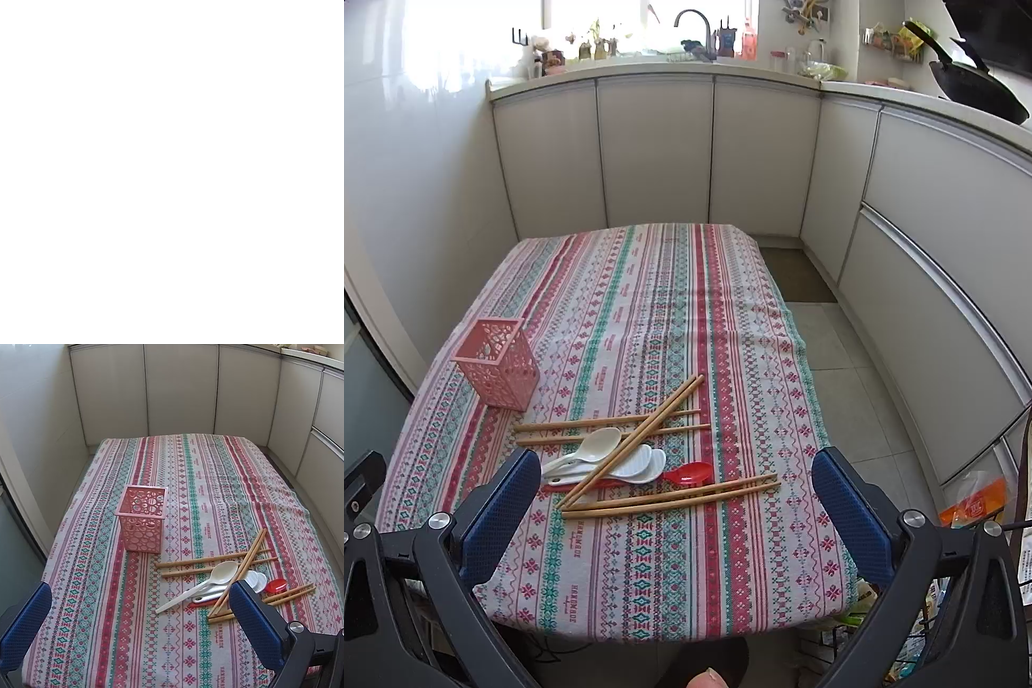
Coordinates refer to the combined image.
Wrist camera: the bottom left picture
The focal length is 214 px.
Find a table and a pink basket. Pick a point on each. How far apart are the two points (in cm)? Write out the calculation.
Table: pixel (105, 659), depth: about 26.3 cm
Pink basket: pixel (142, 522), depth: about 33.9 cm
Difference across the image: about 20.8 cm
Depth difference = 33.9 - 26.3 = 7.6 cm
Total distance = sqrt(difference across the image^2 + depth difference^2) = sqrt(20.8^2 + 7.6^2) = 22.1 cm
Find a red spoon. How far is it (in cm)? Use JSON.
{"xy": [275, 585], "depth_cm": 31.9}
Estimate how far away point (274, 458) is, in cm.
118.4
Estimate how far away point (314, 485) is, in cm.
78.5
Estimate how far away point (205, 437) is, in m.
0.744
